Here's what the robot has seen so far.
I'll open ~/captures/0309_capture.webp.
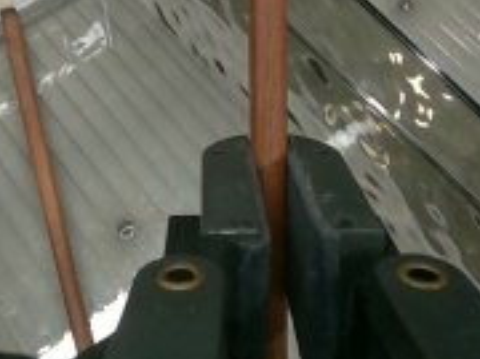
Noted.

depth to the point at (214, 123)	0.259 m
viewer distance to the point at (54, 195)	0.236 m
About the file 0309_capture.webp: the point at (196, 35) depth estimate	0.257 m
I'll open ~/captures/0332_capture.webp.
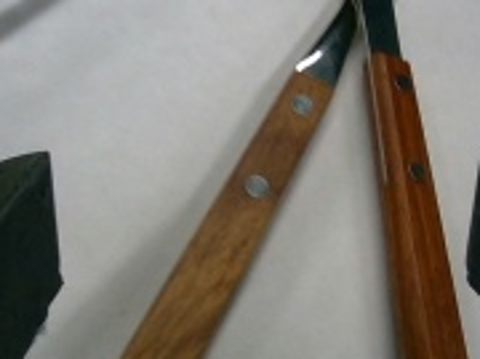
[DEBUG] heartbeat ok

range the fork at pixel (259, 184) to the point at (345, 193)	0.030 m
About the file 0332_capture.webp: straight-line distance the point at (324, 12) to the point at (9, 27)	0.096 m
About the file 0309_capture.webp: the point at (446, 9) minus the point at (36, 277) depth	0.068 m
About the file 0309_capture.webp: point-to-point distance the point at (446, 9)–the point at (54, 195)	0.212 m
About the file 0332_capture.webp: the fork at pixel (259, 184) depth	0.147 m
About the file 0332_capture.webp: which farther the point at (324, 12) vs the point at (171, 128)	The point at (324, 12)
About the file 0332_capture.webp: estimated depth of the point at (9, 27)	0.160 m
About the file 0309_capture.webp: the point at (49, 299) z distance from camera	0.224 m
